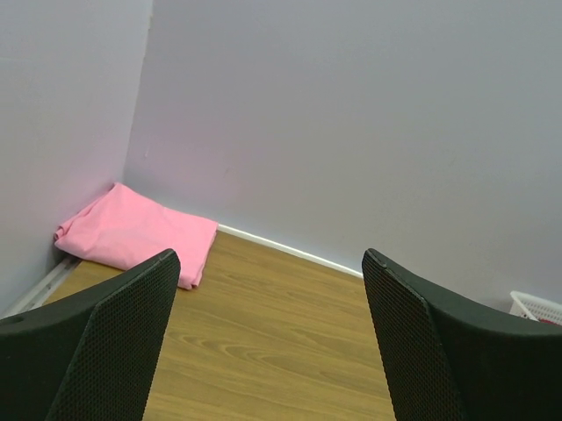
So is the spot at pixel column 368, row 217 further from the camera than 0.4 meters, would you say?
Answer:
yes
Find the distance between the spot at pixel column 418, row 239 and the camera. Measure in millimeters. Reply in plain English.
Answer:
The camera sees the spot at pixel column 418, row 239 at a depth of 805 millimeters.
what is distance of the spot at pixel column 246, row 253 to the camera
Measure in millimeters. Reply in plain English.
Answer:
Measured from the camera, the spot at pixel column 246, row 253 is 735 millimeters away.
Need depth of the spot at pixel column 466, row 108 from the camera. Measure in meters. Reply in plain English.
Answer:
Seen from the camera, the spot at pixel column 466, row 108 lies at a depth of 0.671 meters.
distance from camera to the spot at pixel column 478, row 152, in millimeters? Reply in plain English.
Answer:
The distance from the camera to the spot at pixel column 478, row 152 is 710 millimeters.
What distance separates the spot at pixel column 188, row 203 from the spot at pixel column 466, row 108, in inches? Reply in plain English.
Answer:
The vector from the spot at pixel column 188, row 203 to the spot at pixel column 466, row 108 has a length of 24.3 inches.
